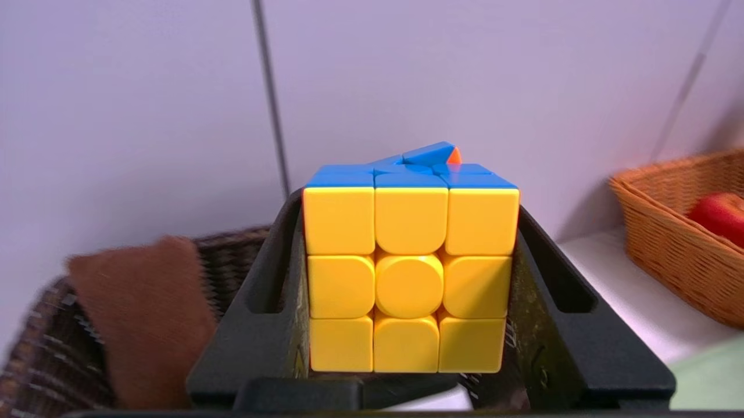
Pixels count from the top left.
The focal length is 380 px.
**the puzzle cube near <410, 279> how wide**
It's about 21 mm across.

**Depth reading at the brown cloth near <145, 319>?**
Roughly 211 mm.

**Estimate the distance that separates the puzzle cube near <410, 279> and the brown cloth near <145, 319>.**
It comes to 175 mm.

